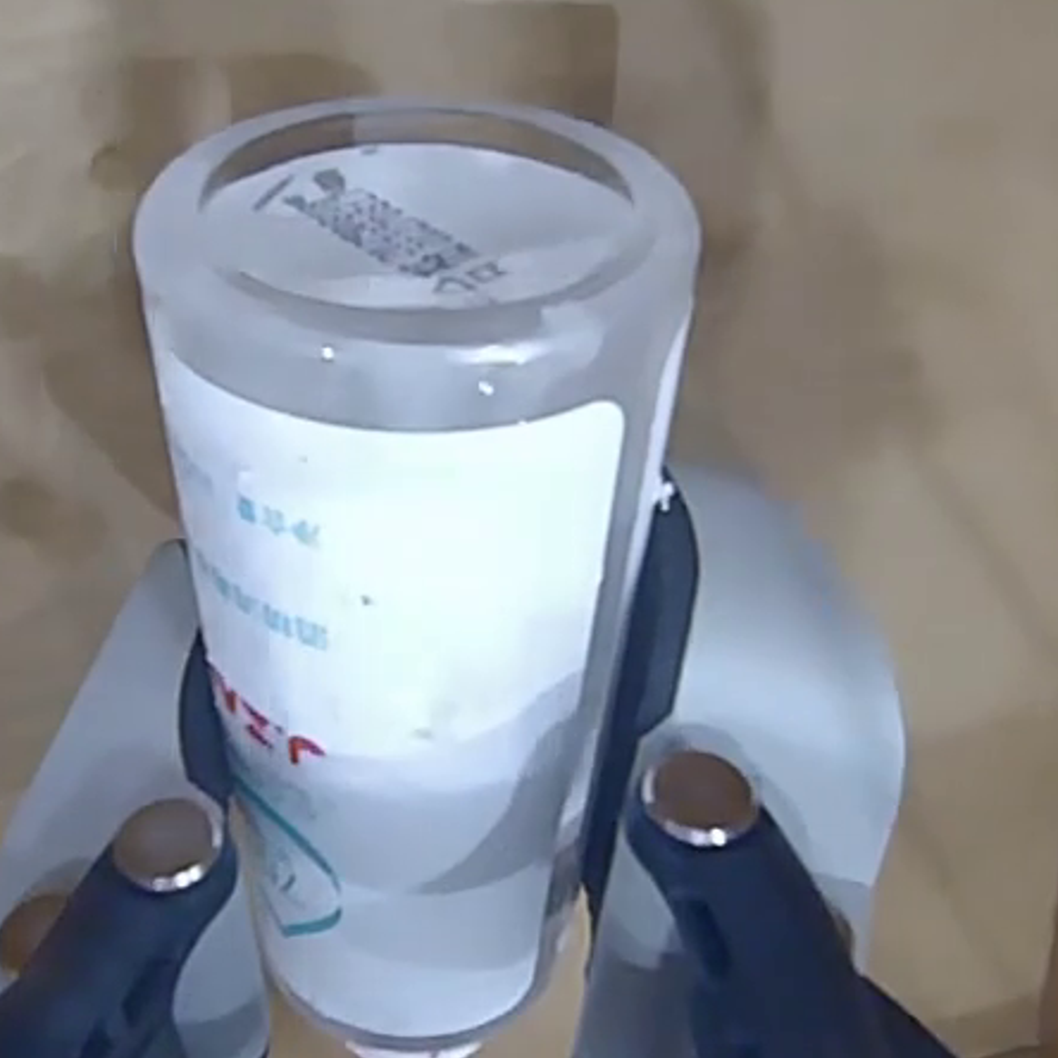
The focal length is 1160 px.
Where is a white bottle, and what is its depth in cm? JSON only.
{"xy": [418, 330], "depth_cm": 7.1}
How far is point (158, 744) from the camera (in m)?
0.098
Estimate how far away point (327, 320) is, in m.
0.072
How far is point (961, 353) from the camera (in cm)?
15.0
